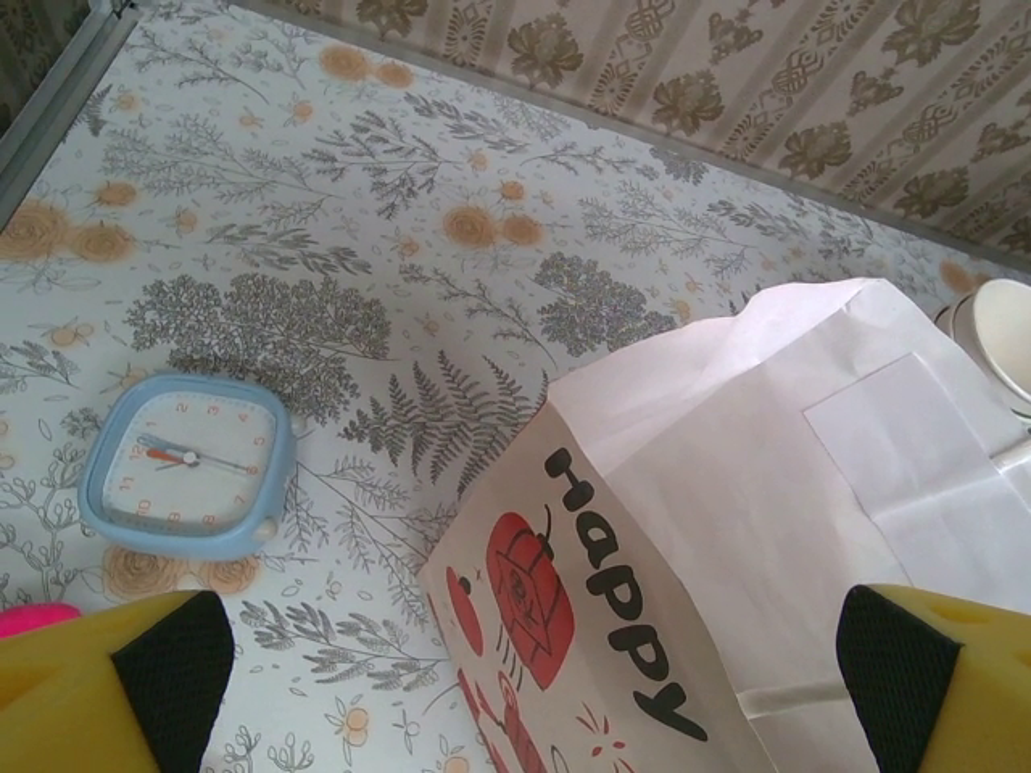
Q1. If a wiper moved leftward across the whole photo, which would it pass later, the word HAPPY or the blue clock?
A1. the blue clock

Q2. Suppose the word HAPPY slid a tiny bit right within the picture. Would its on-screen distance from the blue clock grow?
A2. yes

